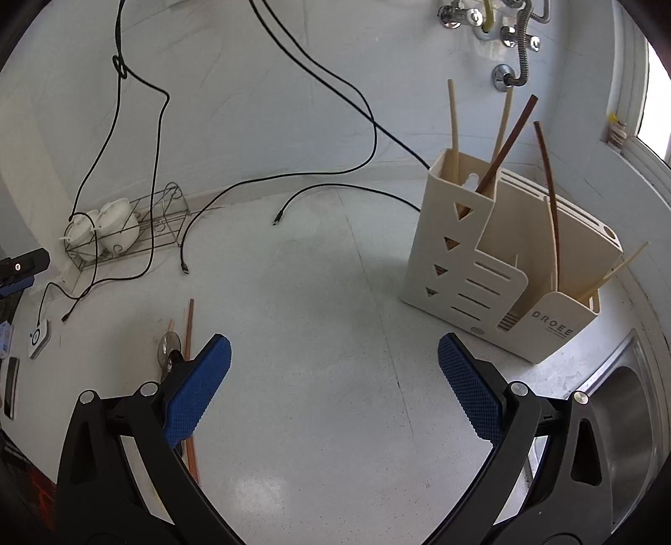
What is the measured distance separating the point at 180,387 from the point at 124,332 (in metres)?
0.345

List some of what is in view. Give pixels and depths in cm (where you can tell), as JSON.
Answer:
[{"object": "cream utensil holder", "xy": [503, 269], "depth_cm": 18.7}, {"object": "loose utensils", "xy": [174, 345], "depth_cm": 26.2}, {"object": "steel sink", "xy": [620, 419]}]

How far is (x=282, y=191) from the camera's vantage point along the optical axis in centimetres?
47.1

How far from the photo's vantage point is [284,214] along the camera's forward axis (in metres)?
0.432

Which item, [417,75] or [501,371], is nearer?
[501,371]

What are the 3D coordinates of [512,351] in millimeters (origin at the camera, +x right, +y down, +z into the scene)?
(210, 102, 238)

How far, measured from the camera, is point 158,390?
6.3cm

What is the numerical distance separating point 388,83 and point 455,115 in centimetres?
21.9

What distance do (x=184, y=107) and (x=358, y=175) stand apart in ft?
1.135

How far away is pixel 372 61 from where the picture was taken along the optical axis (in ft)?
1.031

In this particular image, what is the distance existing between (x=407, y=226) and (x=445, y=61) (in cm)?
31.6

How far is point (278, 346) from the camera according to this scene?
0.901ft

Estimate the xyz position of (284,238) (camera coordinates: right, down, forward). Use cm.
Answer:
(-7.6, -4.0, 39.1)

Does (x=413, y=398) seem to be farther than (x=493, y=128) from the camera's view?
No

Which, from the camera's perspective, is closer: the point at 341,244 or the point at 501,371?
the point at 501,371

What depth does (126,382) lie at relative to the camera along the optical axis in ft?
0.759

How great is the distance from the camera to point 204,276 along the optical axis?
13.70 inches

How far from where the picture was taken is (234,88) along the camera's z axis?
31.3cm
